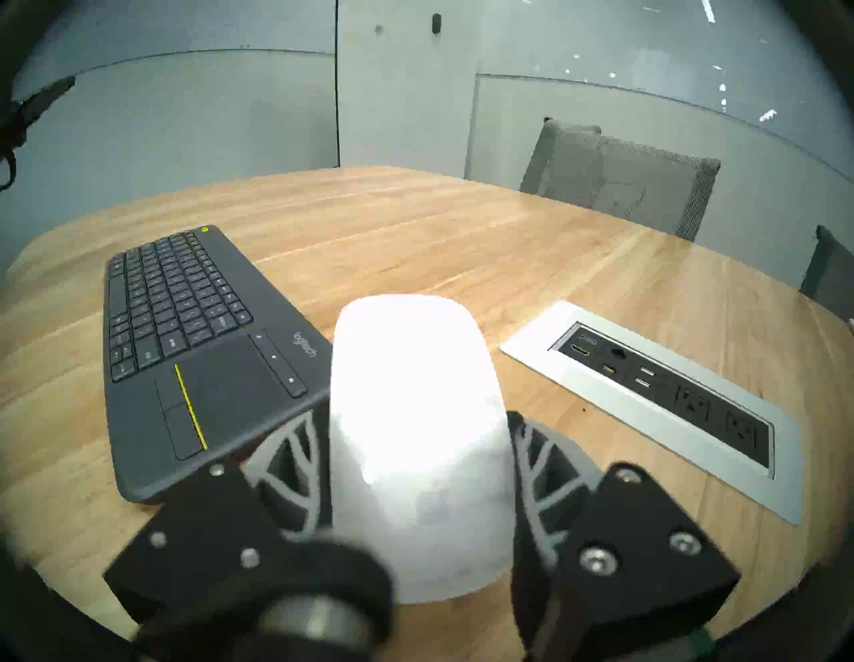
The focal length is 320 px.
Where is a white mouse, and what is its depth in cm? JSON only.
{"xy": [419, 437], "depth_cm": 10.2}
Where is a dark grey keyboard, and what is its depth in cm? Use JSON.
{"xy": [170, 302], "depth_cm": 24.7}
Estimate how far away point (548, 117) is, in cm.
224.2
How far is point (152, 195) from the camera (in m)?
1.499
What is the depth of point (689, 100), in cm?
156.4
